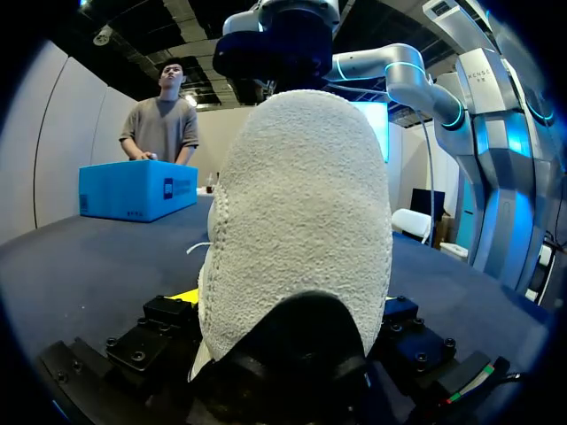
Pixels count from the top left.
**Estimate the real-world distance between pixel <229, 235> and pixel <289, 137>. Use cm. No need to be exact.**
approximately 5cm

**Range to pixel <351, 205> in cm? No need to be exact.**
approximately 7cm

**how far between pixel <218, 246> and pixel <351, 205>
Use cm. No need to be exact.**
approximately 5cm

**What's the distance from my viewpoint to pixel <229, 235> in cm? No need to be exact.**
approximately 7cm

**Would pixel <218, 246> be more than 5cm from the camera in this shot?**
yes

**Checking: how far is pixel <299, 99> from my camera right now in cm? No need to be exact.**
approximately 7cm

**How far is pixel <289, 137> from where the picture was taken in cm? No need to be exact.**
approximately 7cm

